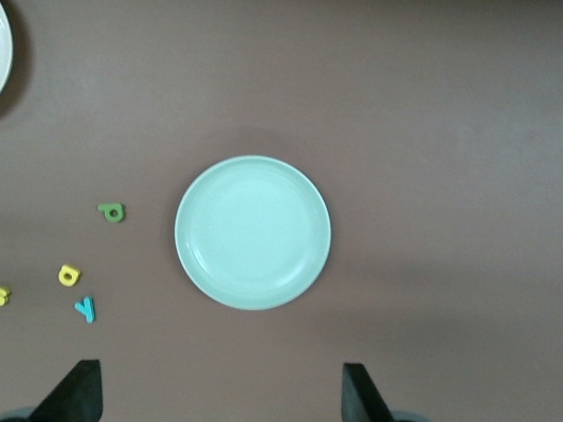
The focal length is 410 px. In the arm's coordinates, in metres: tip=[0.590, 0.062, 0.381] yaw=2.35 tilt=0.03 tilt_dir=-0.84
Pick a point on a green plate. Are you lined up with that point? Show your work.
Green plate: at (252, 233)
Going straight down, the gripper lands at: (249, 234)
Gap right in the image: about 0.004 m
Gap up in the image: about 0.001 m
Image right, in the arm's axes = (cos(yaw), sin(yaw)) = (cos(2.35), sin(2.35)) = (-0.703, 0.711)
Image up, in the arm's axes = (-sin(yaw), cos(yaw)) = (-0.711, -0.703)
Move = gap right * image right + gap up * image up = 0.004 * (-0.703, 0.711) + 0.001 * (-0.711, -0.703) = (-0.004, 0.002) m
Goal = tip + move = (0.590, 0.062) + (-0.004, 0.002) = (0.586, 0.064) m
Length of the move = sqrt((-0.004)^2 + 0.002^2) = 0.004 m
Lined up (within 0.02 m)? 0.004 < 0.02, so yes
